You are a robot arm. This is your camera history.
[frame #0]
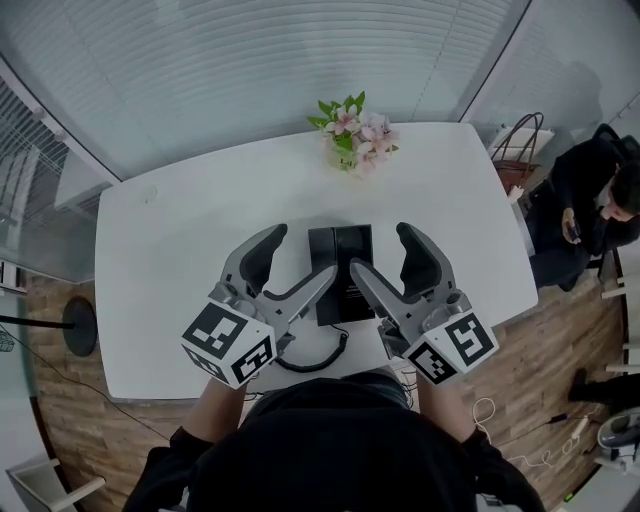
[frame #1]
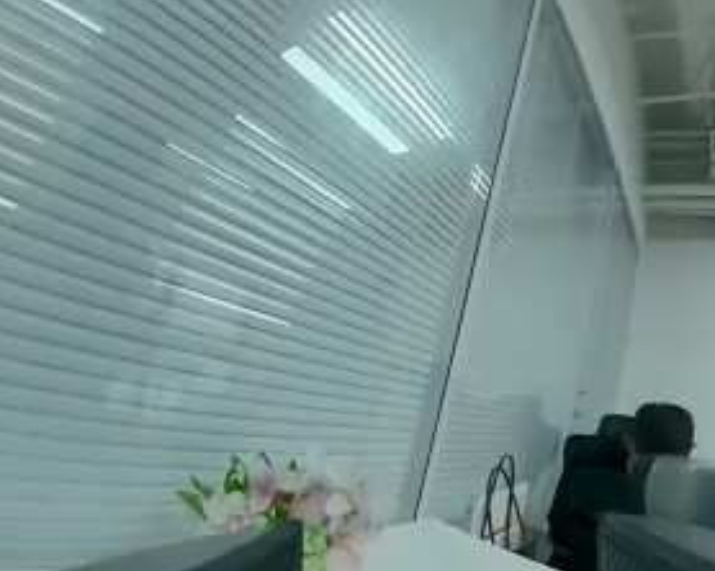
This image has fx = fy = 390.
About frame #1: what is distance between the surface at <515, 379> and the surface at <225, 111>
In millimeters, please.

I'd say 916 mm.

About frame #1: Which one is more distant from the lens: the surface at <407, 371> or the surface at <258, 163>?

The surface at <407, 371> is further.

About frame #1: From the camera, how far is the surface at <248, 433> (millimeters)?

Close to 496 mm.

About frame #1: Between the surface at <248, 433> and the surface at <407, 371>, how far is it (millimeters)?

approx 322 mm

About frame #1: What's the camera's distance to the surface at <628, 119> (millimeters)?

Roughly 1842 mm.

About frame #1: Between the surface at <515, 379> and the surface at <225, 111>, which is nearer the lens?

I'd say the surface at <225, 111>.

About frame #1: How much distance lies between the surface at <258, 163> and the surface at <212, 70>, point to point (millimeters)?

About 123 mm apart.

